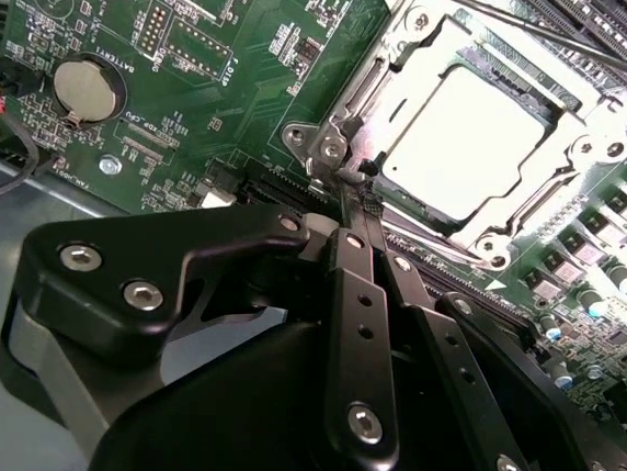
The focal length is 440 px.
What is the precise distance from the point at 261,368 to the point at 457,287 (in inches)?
4.77

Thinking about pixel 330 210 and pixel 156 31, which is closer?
pixel 156 31

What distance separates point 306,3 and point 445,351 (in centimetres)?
10.6

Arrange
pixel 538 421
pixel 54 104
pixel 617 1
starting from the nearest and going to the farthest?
pixel 538 421 → pixel 617 1 → pixel 54 104

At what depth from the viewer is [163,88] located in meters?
0.145

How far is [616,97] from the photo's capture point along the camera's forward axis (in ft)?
0.448

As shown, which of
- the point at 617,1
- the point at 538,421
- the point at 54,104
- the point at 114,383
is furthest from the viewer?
the point at 54,104

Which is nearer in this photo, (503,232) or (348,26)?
(348,26)

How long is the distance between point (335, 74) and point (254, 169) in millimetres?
43

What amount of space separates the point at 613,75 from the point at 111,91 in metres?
0.160

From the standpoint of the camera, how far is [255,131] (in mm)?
151

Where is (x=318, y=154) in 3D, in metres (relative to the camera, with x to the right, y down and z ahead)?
(0.002, -0.028, 0.149)

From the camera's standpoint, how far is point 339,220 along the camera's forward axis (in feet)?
0.543

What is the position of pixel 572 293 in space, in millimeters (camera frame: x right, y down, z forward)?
(109, 24, 179)

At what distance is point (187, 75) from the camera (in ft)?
0.467

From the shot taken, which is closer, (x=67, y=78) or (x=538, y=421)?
(x=538, y=421)

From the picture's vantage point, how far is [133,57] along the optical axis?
14.1cm

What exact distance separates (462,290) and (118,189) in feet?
0.462

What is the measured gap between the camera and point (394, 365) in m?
0.091

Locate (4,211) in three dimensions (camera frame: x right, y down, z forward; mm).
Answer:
(-103, -8, 144)

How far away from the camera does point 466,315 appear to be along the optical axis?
0.114m

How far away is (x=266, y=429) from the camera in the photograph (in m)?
0.065

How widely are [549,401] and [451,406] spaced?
28 millimetres
